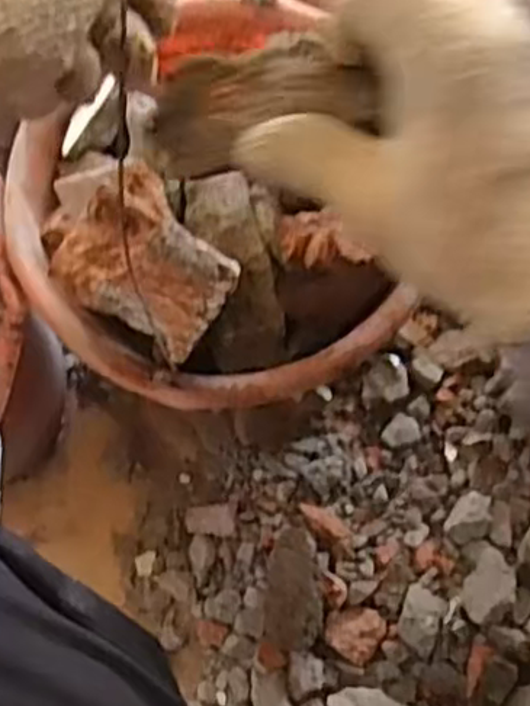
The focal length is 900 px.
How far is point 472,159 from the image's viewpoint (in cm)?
30.8

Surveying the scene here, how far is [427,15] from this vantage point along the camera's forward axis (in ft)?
1.013

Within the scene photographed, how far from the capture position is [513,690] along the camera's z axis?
56.3 centimetres

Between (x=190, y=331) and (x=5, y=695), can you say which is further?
(x=190, y=331)

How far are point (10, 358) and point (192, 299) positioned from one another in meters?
0.126

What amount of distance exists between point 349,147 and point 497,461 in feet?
1.134

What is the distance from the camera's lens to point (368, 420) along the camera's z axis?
0.649m

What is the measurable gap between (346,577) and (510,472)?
0.135m

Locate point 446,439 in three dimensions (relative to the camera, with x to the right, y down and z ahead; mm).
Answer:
(127, 62, 627)

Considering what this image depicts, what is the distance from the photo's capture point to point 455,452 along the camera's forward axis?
0.625 meters

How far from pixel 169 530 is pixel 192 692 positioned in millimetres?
120

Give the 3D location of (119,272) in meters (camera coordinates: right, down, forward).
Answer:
(-0.074, -0.039, 0.473)

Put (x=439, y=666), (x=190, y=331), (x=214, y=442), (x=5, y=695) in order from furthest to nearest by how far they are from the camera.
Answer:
(x=214, y=442), (x=439, y=666), (x=190, y=331), (x=5, y=695)

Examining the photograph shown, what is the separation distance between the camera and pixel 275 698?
598 millimetres

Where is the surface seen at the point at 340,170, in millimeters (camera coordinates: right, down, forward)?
(27, -63, 339)

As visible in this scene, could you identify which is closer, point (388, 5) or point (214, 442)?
point (388, 5)

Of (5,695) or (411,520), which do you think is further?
(411,520)

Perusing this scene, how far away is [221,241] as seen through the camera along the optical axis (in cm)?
51.9

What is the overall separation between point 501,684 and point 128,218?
1.214 feet

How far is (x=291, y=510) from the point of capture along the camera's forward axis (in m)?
0.627

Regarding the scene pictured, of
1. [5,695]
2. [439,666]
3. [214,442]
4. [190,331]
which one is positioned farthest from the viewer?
[214,442]

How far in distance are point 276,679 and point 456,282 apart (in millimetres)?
387

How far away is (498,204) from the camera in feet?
1.007
